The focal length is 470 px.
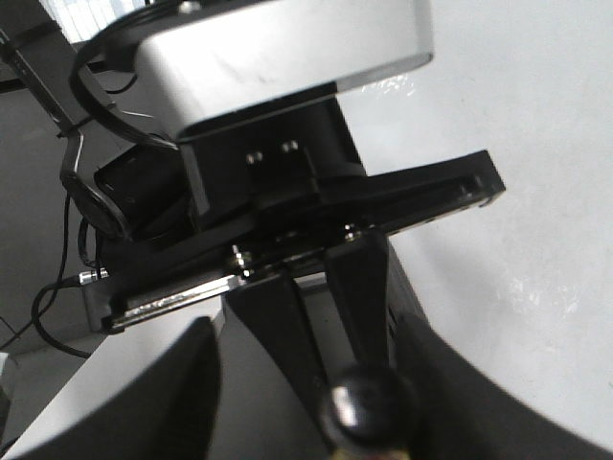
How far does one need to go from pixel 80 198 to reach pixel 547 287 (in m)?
0.326

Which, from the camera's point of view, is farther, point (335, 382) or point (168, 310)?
point (168, 310)

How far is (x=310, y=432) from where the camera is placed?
0.838 ft

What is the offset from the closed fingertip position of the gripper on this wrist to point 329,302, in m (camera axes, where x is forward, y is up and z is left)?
(0.050, 0.002, -0.006)

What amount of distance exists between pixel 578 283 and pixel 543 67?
150 mm

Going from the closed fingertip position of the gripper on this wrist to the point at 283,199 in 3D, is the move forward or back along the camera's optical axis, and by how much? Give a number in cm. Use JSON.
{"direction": "forward", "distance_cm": 1.9}

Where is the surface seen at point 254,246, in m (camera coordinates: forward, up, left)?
(0.145, -0.008, 0.017)

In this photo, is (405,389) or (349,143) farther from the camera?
(349,143)

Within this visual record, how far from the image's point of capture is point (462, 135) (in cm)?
34.2

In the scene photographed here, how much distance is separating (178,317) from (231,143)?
0.242m

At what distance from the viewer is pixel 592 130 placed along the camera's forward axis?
0.878 ft

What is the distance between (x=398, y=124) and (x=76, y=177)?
26.1cm

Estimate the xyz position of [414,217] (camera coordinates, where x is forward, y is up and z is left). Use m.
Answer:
(0.158, 0.001, -0.035)

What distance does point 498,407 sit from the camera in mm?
73

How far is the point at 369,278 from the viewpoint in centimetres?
15.3

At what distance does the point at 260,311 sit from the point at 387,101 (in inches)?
12.89

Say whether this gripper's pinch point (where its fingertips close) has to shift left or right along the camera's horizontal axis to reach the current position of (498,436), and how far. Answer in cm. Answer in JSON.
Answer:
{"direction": "right", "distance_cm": 2.5}

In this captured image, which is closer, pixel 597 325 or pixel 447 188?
pixel 447 188

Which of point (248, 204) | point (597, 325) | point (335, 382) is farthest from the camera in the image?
point (597, 325)

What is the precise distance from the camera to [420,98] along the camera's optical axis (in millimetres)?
397

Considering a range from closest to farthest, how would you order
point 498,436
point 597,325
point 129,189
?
point 498,436 → point 597,325 → point 129,189

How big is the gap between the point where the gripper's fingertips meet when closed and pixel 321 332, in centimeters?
4.9

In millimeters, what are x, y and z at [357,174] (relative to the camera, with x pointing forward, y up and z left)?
(157, 15, -16)

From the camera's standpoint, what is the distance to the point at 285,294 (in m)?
0.146

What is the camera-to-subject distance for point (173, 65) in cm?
9.4

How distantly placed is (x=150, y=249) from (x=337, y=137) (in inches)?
10.65

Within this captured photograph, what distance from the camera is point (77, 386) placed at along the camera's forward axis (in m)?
0.332
